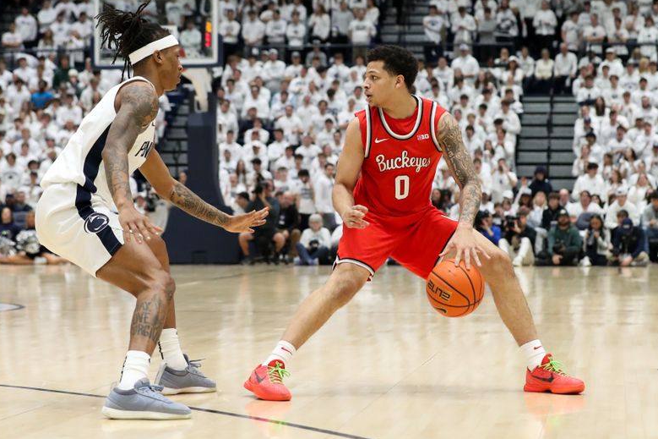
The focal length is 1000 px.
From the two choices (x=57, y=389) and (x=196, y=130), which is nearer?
(x=57, y=389)

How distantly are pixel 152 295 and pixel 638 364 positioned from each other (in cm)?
309

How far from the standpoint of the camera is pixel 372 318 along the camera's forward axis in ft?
28.2

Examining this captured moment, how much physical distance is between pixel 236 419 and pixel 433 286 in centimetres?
120

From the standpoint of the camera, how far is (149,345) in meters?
4.46

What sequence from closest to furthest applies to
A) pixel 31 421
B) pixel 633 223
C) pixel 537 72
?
1. pixel 31 421
2. pixel 633 223
3. pixel 537 72

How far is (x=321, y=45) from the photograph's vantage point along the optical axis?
2098 cm

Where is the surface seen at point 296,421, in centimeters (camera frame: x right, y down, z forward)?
(-14, 89, 438)

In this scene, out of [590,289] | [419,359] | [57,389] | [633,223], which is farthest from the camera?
[633,223]

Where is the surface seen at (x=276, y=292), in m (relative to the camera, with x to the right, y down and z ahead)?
(-0.59, 0.82, 11.31)

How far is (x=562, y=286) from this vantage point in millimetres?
11915

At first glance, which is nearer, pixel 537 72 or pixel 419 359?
pixel 419 359

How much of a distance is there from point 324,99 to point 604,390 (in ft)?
50.7

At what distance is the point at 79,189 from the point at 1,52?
19.8 metres

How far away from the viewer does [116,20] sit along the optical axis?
483 centimetres

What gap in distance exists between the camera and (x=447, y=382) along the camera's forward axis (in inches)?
213

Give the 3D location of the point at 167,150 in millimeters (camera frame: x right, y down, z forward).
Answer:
(-3328, -1429, 20584)

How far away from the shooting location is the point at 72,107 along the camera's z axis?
67.2ft

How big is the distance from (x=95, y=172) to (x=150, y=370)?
155 cm

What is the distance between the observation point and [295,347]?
5054mm

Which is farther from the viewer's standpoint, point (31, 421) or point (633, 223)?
point (633, 223)

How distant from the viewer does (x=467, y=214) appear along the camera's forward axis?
5092mm

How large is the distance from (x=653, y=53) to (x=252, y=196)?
9257 millimetres
